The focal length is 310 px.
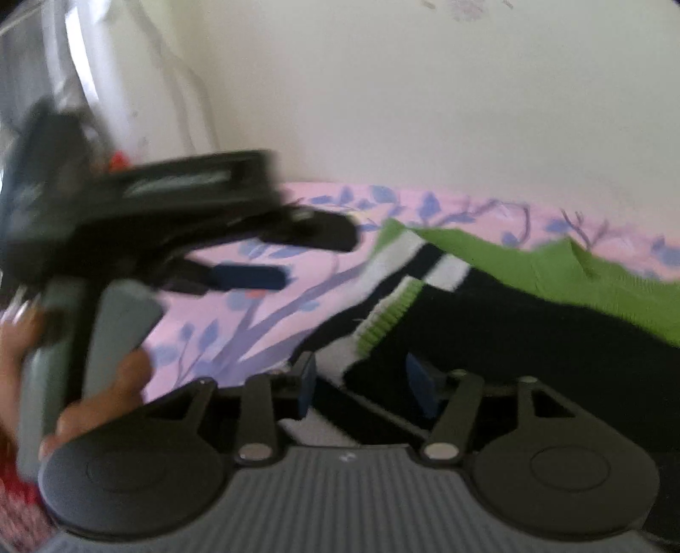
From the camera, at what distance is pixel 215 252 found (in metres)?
0.403

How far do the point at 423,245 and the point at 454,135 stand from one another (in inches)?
6.06

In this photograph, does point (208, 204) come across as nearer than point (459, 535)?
No

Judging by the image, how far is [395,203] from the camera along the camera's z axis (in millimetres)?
388

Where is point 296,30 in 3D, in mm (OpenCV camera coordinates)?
(-72, -344, 323)

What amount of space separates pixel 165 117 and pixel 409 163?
1.739 feet

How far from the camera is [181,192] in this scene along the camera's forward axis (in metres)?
0.106

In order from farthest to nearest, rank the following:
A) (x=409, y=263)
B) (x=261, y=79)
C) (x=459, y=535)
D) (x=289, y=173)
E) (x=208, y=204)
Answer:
(x=289, y=173), (x=261, y=79), (x=409, y=263), (x=208, y=204), (x=459, y=535)

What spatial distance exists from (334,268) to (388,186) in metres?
0.180

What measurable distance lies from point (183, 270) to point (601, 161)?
353 mm

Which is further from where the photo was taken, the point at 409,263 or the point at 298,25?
the point at 298,25

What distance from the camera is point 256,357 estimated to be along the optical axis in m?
0.223

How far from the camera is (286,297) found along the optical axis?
0.902ft

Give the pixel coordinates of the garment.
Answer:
[489, 306]

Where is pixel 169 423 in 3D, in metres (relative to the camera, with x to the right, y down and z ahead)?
(-0.042, 0.032, 0.060)

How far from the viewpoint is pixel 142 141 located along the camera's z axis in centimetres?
53.9

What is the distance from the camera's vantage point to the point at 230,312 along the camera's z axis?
10.95 inches

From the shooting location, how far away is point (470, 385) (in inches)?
3.46
